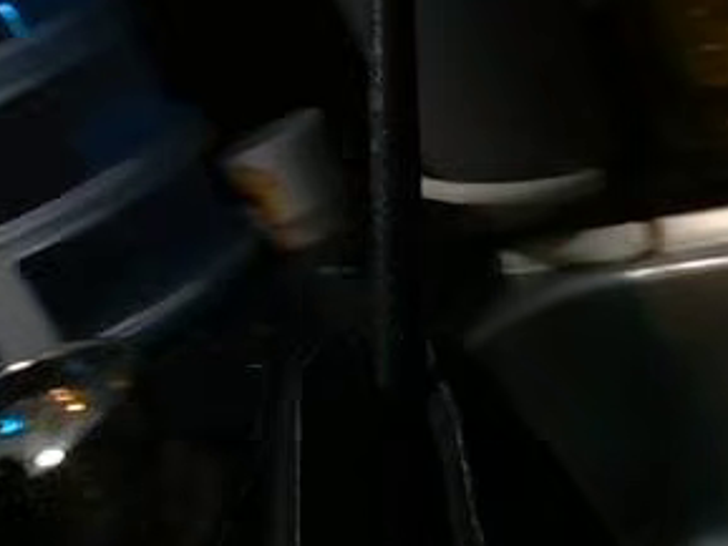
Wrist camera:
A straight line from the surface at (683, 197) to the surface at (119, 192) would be 13.1 inches long.
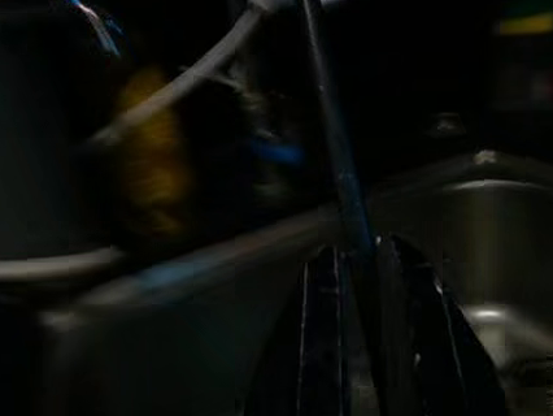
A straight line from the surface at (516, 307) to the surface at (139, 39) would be 18.8 inches long.
